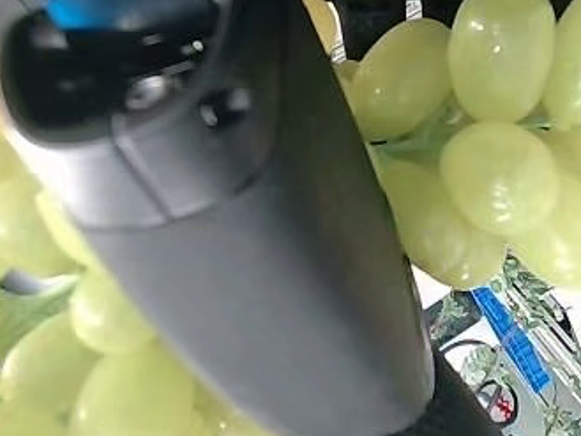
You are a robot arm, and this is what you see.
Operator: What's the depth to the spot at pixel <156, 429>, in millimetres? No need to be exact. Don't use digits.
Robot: Eighty-five millimetres
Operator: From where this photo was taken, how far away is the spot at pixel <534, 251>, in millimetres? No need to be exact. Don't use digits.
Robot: Eighty-seven millimetres
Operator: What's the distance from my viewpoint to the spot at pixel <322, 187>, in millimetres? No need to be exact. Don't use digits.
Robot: Fifty-eight millimetres
